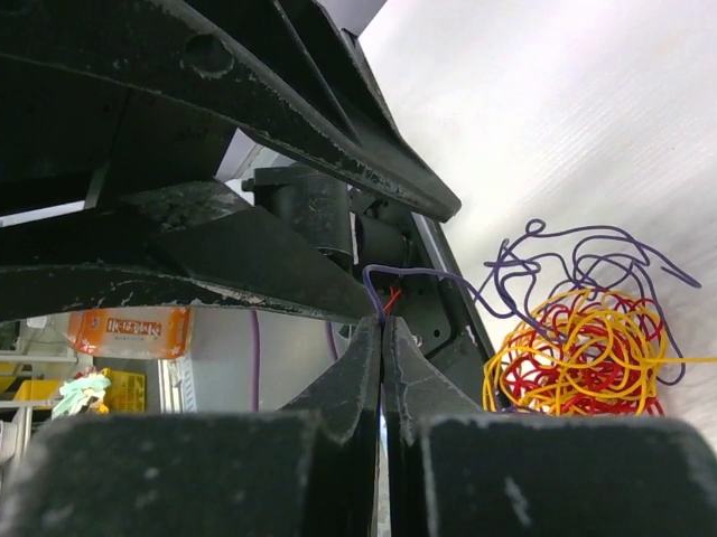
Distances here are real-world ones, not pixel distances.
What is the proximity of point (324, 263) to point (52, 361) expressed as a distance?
4.827 m

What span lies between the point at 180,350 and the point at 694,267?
67.6 cm

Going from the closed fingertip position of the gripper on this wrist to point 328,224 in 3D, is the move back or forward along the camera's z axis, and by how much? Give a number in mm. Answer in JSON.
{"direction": "forward", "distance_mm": 191}

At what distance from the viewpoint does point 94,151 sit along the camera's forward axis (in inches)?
5.03

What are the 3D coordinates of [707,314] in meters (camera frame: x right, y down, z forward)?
(0.196, 0.026, 0.258)

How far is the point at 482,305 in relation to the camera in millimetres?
374

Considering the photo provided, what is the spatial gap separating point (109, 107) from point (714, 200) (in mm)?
301

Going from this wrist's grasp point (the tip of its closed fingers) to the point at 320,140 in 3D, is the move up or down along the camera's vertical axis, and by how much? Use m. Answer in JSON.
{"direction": "up", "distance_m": 0.048}

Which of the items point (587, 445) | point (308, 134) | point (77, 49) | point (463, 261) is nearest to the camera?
point (587, 445)

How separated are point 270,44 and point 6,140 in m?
0.065

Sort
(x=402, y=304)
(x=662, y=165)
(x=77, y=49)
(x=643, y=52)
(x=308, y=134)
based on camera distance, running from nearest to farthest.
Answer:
1. (x=77, y=49)
2. (x=308, y=134)
3. (x=662, y=165)
4. (x=643, y=52)
5. (x=402, y=304)

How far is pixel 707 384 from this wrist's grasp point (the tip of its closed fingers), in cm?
21.7

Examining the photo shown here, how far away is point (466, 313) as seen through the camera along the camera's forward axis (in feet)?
1.258

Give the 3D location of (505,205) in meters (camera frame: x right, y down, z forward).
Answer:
(0.116, -0.049, 0.372)

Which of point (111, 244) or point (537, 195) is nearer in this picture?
point (111, 244)

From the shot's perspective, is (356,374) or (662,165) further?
(662,165)

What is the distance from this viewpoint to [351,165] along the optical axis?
0.123 metres

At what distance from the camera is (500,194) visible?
0.378 meters

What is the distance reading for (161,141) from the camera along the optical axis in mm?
144

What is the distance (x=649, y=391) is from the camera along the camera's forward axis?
263mm

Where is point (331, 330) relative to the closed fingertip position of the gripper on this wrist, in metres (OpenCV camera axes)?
(-0.035, 0.047, 0.351)

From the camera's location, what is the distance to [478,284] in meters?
0.380

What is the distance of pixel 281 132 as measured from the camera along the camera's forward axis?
11.2cm

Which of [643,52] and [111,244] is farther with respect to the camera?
[643,52]

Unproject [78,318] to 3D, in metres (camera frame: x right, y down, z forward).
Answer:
(-0.366, 0.066, 0.656)

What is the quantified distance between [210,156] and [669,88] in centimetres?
28.8

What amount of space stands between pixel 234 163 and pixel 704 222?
566mm
